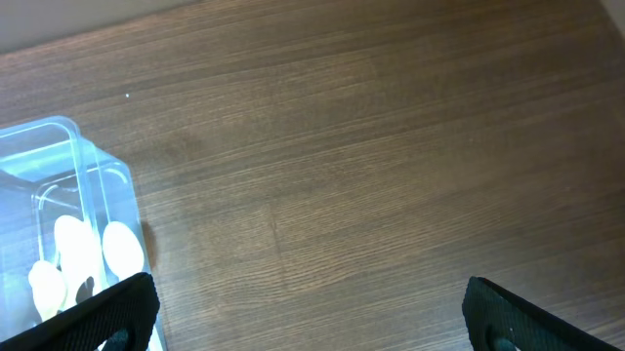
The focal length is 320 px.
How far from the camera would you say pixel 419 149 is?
36.4 centimetres

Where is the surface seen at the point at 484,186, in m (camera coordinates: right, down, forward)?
(0.197, 0.014, 0.353)

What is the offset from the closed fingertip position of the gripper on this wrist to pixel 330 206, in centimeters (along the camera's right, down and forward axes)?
(2.3, 0.0, 25.5)

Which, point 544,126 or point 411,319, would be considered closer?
point 411,319

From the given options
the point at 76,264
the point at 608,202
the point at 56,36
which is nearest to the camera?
the point at 76,264

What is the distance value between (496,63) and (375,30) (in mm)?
155

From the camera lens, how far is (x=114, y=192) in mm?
354

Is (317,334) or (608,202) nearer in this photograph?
(317,334)

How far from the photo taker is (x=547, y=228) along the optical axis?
342 millimetres

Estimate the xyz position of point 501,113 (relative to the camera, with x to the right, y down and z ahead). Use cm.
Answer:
(22.8, -7.2, 37.4)

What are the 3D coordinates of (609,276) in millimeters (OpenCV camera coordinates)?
(316, 107, 330)

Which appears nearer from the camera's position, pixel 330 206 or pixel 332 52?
pixel 330 206

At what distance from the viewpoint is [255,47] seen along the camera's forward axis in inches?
15.63

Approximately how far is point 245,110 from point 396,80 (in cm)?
18.7

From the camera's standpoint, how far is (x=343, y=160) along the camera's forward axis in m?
0.362

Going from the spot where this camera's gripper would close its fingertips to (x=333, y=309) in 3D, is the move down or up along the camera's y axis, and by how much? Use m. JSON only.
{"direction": "down", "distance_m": 0.104}

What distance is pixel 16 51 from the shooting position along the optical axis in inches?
15.66

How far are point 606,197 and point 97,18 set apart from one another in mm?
641

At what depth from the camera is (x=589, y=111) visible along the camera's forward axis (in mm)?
374

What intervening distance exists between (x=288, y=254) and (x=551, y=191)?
30.1 centimetres

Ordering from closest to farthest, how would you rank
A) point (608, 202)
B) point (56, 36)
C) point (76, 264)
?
point (76, 264) < point (608, 202) < point (56, 36)

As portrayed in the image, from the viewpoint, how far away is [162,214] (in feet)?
1.143

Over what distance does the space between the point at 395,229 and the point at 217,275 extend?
0.196 m

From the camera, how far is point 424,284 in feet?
1.082

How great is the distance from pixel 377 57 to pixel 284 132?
0.151 metres

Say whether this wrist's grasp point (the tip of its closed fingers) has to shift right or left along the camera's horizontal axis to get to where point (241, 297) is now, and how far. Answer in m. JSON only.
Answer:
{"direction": "left", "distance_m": 0.070}

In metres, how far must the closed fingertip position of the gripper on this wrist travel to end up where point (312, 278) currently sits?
0.249
